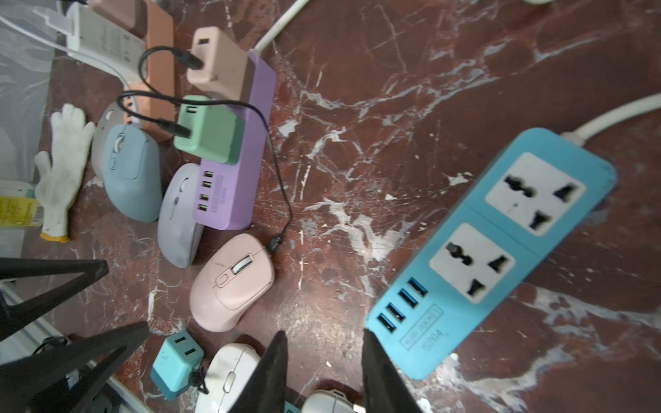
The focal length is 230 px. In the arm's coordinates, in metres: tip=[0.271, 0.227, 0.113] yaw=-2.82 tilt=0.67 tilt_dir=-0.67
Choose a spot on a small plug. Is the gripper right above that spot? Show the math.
Small plug: at (273, 245)
Spot straight below the gripper: (374, 284)
Error right in the picture ≈ -0.096 m
Error up in the picture ≈ 0.028 m
Picture right, in the arm's axes = (cos(yaw), sin(yaw)) = (cos(-2.82), sin(-2.82)) = (-0.949, -0.316)
Picture up, in the arm's axes = (-sin(yaw), cos(yaw)) = (0.316, -0.949)
Move = error right · picture right + error up · picture up = -0.096 · (-0.949, -0.316) + 0.028 · (0.316, -0.949) = (0.100, 0.004) m
New position = tip + move = (0.271, 0.227) + (0.100, 0.004) = (0.371, 0.231) m
Length of the move = √(0.100² + 0.004²) = 0.100 m
Lined up (within 0.02 m)? 0.100 ≥ 0.02, so no
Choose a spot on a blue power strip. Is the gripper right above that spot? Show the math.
Blue power strip: at (482, 250)
Spot straight below the gripper: (374, 284)
Error right in the picture ≈ 0.071 m
Error up in the picture ≈ 0.031 m
Picture right, in the arm's axes = (cos(yaw), sin(yaw)) = (cos(-2.82), sin(-2.82)) = (-0.949, -0.316)
Picture up, in the arm's axes = (-sin(yaw), cos(yaw)) = (0.316, -0.949)
Move = error right · picture right + error up · picture up = 0.071 · (-0.949, -0.316) + 0.031 · (0.316, -0.949) = (-0.058, -0.052) m
New position = tip + move = (0.271, 0.227) + (-0.058, -0.052) = (0.213, 0.175) m
Length of the move = √((-0.058)² + (-0.052)²) = 0.078 m
Lined up (within 0.02 m)? 0.078 ≥ 0.02, so no
